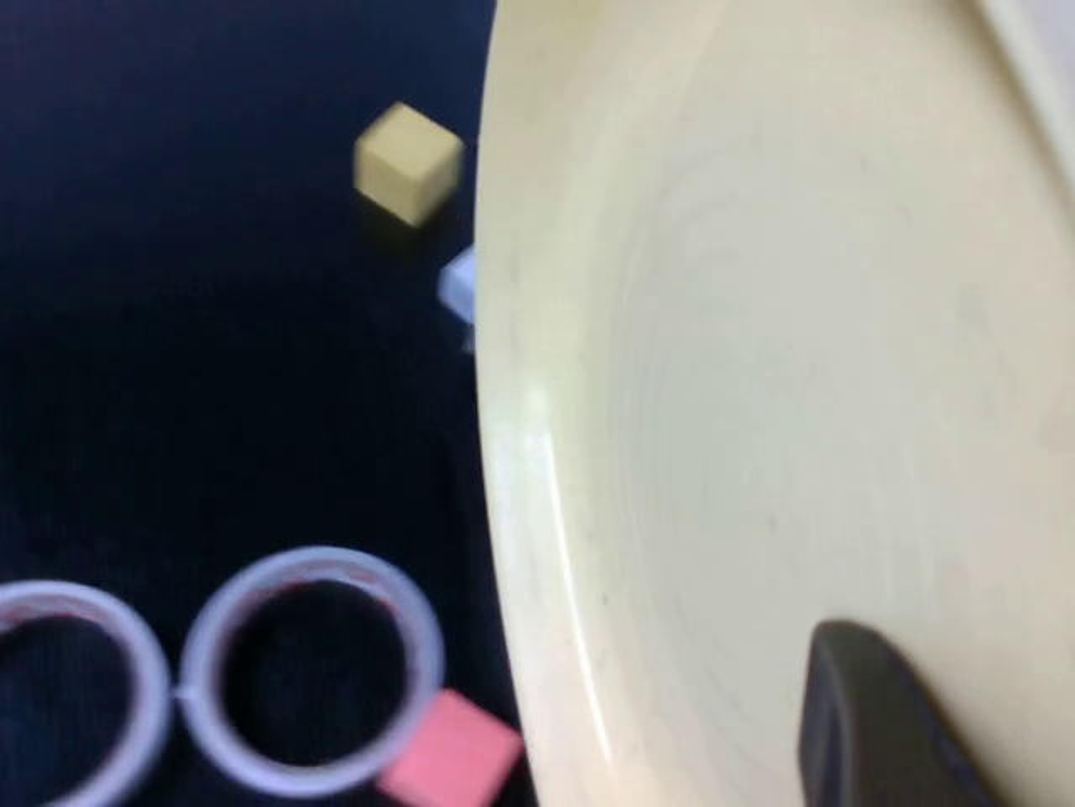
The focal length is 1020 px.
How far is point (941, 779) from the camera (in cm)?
8.2
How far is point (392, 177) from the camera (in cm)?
49.3
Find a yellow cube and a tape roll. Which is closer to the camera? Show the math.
Yellow cube: pixel (409, 158), depth ~ 49.0 cm
Tape roll: pixel (262, 580), depth ~ 40.6 cm
Comparison: 40.6 < 49.0
Answer: tape roll
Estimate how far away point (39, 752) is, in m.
0.377
